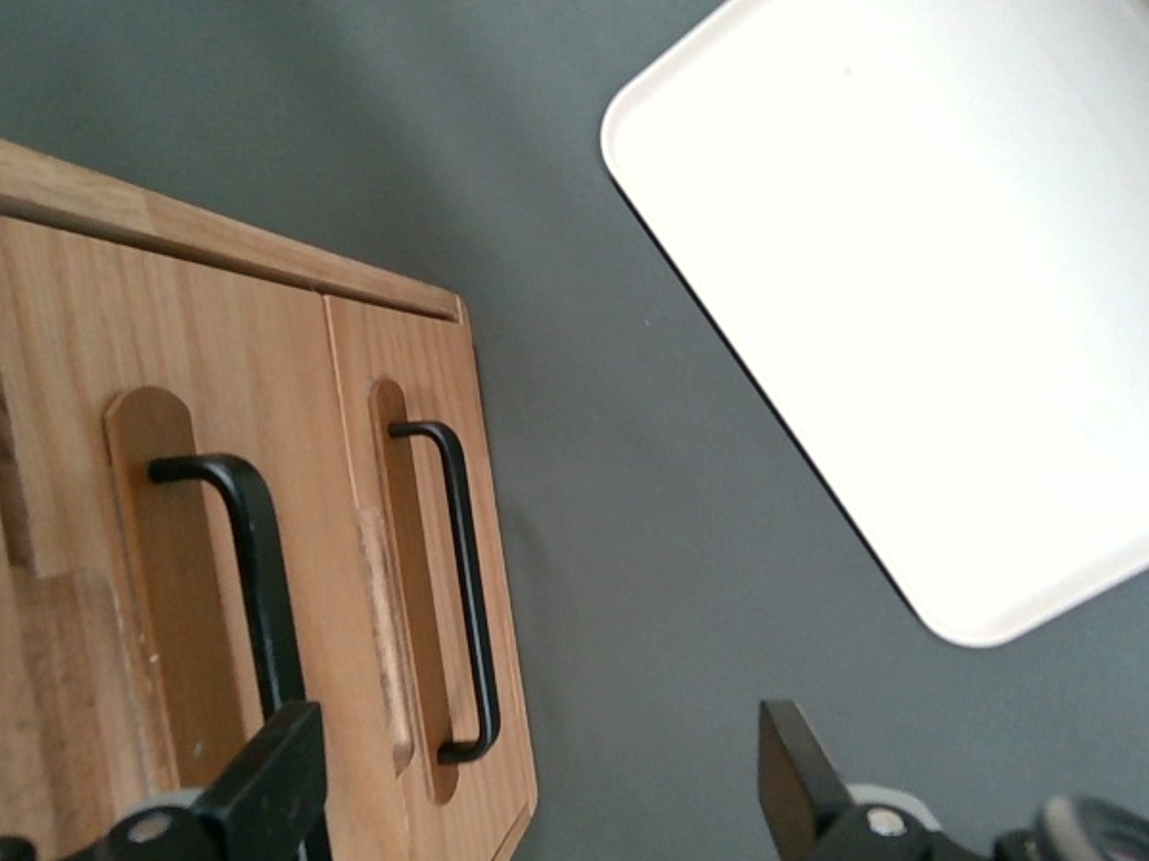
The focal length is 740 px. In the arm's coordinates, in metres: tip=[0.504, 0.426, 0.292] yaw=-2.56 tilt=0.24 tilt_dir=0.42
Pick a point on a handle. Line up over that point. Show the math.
Handle: pixel (453, 752)
Going straight down, the gripper lands at: (686, 502)
Offset right in the picture ~ -0.099 m
Offset up in the picture ~ -0.106 m
Picture right, in the arm's axes = (cos(yaw), sin(yaw)) = (cos(-2.56), sin(-2.56)) = (-0.836, -0.549)
Picture up, in the arm's axes = (-sin(yaw), cos(yaw)) = (0.549, -0.836)
Move = offset right * picture right + offset up * picture up = -0.099 * (-0.836, -0.549) + (-0.106) * (0.549, -0.836) = (0.025, 0.143) m
Goal = tip + move = (0.504, 0.426) + (0.025, 0.143) = (0.529, 0.569) m
Length of the move = sqrt(0.025**2 + 0.143**2) = 0.145 m
Already lined up (within 0.02 m)? 0.145 >= 0.02, so no
